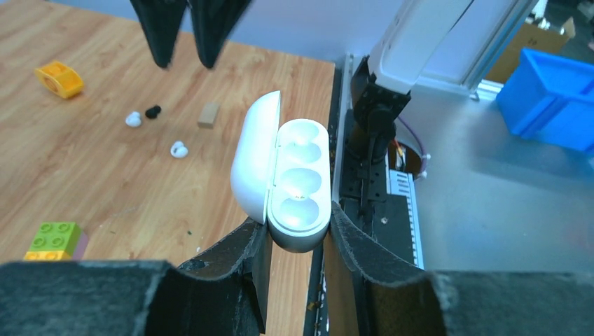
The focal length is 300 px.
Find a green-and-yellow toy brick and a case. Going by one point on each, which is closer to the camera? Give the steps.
Green-and-yellow toy brick: at (58, 234), depth ≈ 30.7 cm
Case: at (281, 161), depth ≈ 12.3 cm
Comparison: 12.3 < 30.7
Closer to the camera: case
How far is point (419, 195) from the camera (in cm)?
46.8
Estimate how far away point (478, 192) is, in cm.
49.0
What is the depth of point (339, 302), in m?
0.087
